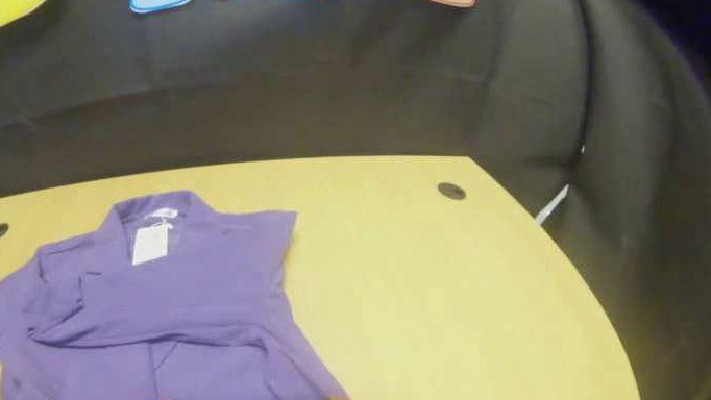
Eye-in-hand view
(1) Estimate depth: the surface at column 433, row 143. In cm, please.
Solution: 73 cm.
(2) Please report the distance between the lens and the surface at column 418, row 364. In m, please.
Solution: Close to 0.30 m.
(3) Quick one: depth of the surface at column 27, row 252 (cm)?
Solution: Around 32 cm.
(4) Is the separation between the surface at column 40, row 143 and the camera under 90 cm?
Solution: yep
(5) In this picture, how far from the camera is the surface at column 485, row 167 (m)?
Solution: About 0.79 m from the camera.
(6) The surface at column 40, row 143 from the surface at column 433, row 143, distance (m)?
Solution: About 0.82 m, straight-line.
